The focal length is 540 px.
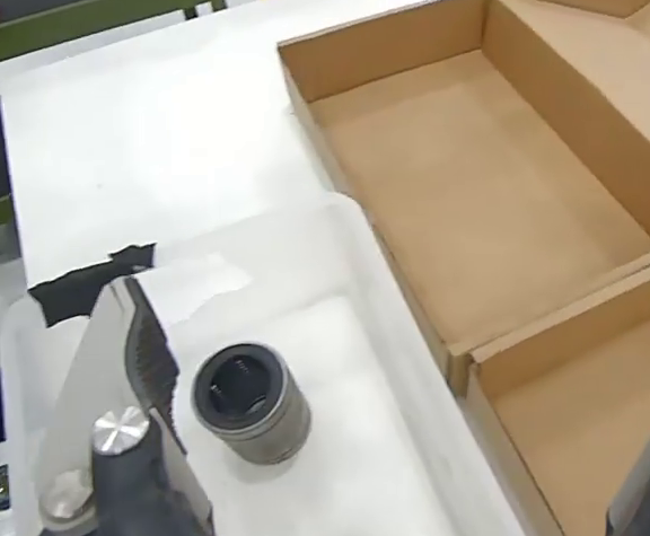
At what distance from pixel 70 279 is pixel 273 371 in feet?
0.381

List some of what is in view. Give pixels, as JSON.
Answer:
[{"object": "dark metal sleeve", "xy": [252, 402]}]

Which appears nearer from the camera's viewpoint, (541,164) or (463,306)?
(463,306)

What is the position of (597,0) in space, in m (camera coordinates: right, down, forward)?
(0.278, -0.283, 0.507)

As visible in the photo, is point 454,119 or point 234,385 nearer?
point 234,385

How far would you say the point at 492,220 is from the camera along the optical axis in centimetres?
40.9

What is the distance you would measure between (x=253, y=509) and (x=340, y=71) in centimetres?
36.7

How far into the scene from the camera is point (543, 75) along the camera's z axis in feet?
1.440

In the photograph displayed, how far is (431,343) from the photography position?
32.3cm

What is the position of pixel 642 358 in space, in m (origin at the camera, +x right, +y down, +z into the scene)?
(0.207, 0.062, 0.328)

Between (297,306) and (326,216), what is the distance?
0.087 m

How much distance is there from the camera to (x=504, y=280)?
379mm

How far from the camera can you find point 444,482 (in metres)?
0.314

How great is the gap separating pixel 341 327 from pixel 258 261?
0.255 feet

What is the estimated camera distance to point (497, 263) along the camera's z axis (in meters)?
0.387

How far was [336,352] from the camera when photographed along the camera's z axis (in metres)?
0.375

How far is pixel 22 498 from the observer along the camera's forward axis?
26.1cm
